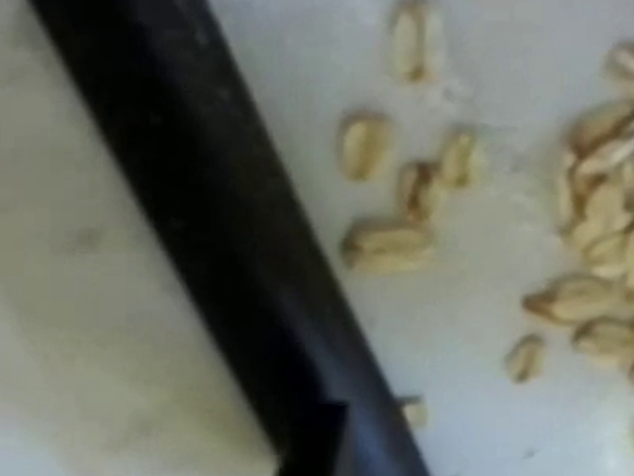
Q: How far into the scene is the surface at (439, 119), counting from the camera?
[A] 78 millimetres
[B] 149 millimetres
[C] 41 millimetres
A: [B] 149 millimetres
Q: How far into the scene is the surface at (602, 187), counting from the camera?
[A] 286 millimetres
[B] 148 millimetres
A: [B] 148 millimetres
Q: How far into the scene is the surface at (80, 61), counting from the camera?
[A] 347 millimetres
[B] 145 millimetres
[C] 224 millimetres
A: [B] 145 millimetres
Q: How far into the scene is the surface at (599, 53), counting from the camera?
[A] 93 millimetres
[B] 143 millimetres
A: [B] 143 millimetres
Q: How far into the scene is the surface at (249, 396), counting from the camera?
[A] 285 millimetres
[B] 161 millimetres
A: [B] 161 millimetres
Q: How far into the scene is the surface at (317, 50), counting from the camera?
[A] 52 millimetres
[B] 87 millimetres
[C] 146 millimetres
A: [C] 146 millimetres
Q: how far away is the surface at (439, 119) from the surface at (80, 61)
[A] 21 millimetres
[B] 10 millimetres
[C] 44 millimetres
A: [C] 44 millimetres
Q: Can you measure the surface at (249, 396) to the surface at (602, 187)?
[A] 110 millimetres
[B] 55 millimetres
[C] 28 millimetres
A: [B] 55 millimetres
